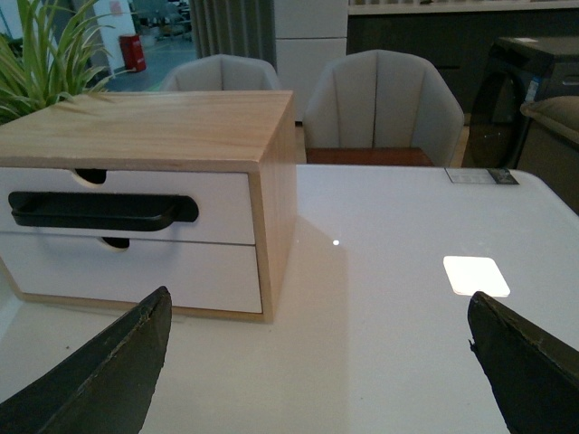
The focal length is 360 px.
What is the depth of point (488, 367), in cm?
9.0
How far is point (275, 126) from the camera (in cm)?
39.8
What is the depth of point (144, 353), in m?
0.083
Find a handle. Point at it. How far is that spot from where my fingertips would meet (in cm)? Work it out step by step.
Where the fingertips would meet: pixel (318, 302), depth ≈ 10.0 cm
Handle: pixel (100, 211), depth ≈ 34.3 cm
Forward = object depth − fingertip depth = 34.3 − 10.0 = 24.3 cm
Right of the fingertips ≈ -18.9 cm
Down from the fingertips ≈ -3.2 cm
Straight-line distance = √(forward² + right² + down²) = √(24.3² + (-18.9)² + (-3.2)²) = 31.0 cm
